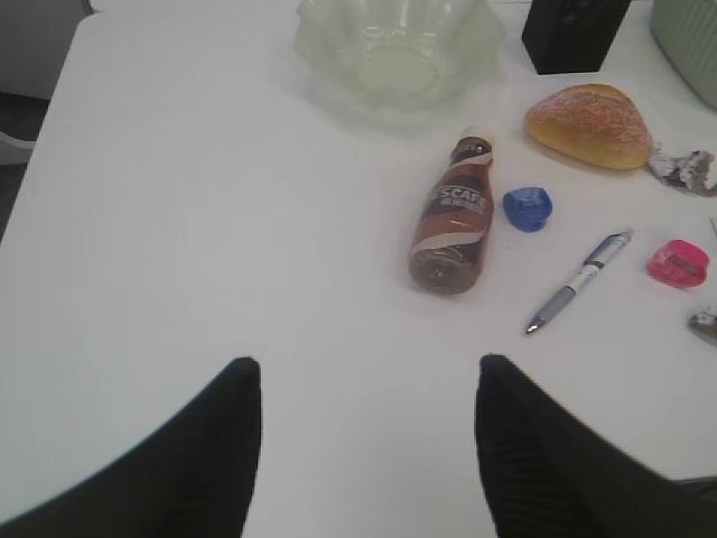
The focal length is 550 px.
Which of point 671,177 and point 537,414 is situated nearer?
point 537,414

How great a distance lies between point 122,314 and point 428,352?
24.0 cm

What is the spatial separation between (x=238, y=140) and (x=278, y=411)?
0.912 feet

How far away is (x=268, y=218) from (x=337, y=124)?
0.135 meters

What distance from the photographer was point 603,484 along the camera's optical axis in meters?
0.073

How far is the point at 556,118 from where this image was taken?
50.8 centimetres

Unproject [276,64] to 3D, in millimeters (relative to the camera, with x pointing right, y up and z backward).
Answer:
(-92, 206, -614)

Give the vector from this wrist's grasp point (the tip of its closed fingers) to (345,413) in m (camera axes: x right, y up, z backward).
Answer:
(-0.012, -0.084, -0.272)

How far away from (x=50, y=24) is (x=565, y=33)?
0.990 m

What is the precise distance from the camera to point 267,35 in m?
0.644

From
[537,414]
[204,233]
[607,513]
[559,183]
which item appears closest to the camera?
[607,513]

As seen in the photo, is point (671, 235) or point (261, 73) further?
point (261, 73)

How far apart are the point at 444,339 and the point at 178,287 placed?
0.712 feet

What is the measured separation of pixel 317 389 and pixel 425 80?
36.2 cm

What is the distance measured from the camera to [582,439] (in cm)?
8.5

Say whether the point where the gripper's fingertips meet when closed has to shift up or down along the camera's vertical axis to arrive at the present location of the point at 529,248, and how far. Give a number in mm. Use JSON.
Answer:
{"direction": "up", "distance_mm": 33}

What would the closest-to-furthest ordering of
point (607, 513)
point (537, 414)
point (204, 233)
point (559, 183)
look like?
point (607, 513), point (537, 414), point (204, 233), point (559, 183)

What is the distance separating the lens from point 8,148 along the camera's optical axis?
1.112 metres

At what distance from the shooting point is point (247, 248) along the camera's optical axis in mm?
472

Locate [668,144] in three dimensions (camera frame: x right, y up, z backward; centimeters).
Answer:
(30.9, 10.6, -55.6)

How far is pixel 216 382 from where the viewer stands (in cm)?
10.4

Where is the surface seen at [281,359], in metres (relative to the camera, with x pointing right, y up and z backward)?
(-0.058, -0.082, -0.415)

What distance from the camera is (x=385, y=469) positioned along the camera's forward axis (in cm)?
37.2

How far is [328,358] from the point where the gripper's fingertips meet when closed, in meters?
0.301

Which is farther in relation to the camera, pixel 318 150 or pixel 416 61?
pixel 416 61

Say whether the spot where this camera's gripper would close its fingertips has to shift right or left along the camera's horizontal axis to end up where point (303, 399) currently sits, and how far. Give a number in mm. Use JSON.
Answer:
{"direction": "left", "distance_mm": 43}

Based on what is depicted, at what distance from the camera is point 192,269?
0.459 m
